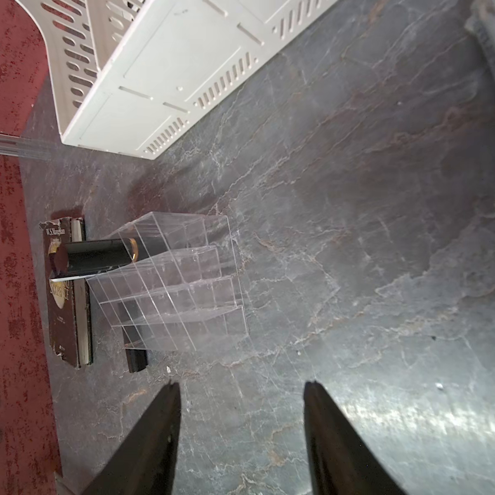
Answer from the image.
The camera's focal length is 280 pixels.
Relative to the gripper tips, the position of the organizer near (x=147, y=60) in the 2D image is higher.
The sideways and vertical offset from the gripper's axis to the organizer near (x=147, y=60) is 5.8 centimetres left and 10.5 centimetres up.
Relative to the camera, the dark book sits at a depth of 43.4 centimetres.
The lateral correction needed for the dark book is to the left.
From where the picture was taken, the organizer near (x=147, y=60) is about 17.4 centimetres away.
